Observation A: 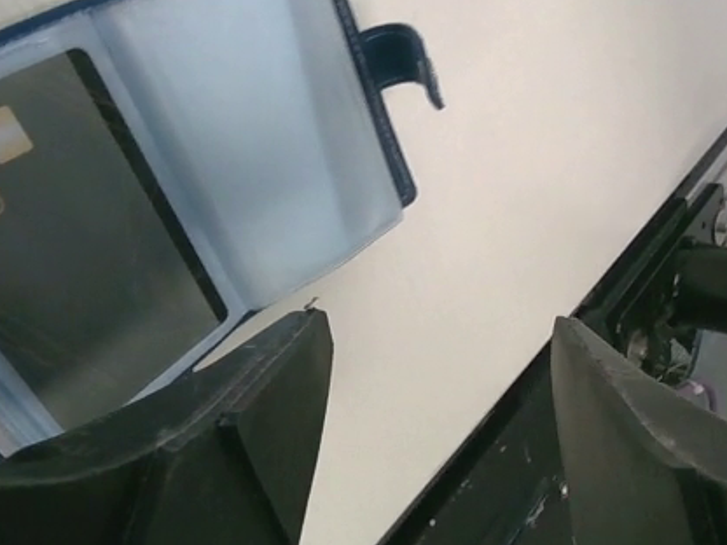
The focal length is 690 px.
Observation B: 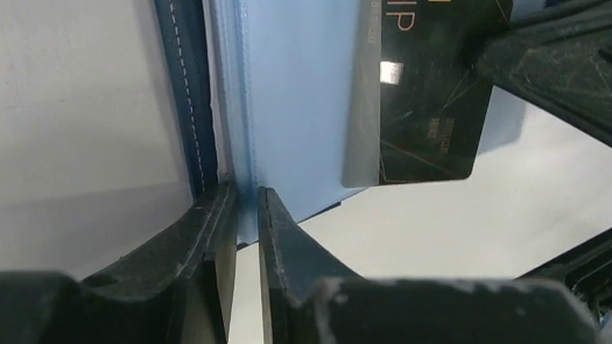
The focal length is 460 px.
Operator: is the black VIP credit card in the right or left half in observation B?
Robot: right
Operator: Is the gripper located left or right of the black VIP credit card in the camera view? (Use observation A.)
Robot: right
